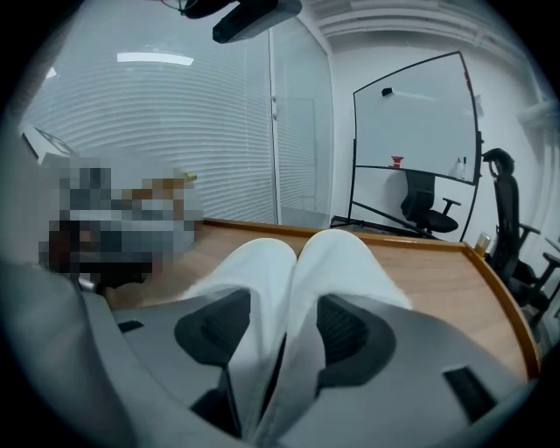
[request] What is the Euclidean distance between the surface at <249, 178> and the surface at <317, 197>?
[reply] 845 millimeters.
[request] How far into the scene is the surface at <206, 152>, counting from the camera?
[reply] 408 millimeters.
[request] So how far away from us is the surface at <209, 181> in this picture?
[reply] 449 millimeters.
